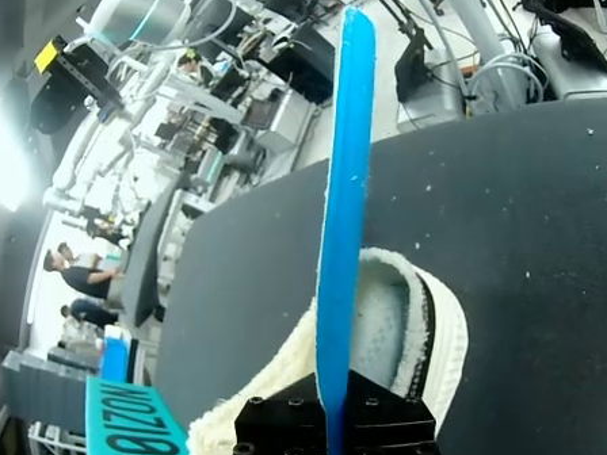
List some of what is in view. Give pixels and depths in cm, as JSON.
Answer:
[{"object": "shoe", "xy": [413, 332], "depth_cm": 10.3}, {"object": "insole", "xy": [381, 324], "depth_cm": 13.1}]

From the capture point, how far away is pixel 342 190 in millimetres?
71

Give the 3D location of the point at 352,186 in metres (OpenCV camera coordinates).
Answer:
(0.012, -0.011, 0.071)

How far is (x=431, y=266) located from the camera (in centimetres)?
16.0

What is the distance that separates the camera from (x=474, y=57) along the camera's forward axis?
0.77 metres

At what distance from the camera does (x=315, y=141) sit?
1893 millimetres

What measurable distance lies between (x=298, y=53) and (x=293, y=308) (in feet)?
6.42

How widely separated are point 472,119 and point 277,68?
2.04 meters

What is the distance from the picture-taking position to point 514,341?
0.343 feet

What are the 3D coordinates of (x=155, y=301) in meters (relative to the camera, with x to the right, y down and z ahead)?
(-0.621, 0.278, 1.043)

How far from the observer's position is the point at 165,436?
0.929ft

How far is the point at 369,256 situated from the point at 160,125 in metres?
3.73

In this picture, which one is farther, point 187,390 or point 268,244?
point 187,390

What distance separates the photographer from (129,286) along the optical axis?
54.74 inches

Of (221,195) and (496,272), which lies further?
(221,195)

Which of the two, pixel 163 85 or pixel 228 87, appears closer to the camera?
pixel 163 85

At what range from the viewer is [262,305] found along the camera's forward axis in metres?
0.28

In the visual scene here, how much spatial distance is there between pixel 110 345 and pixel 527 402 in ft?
4.83
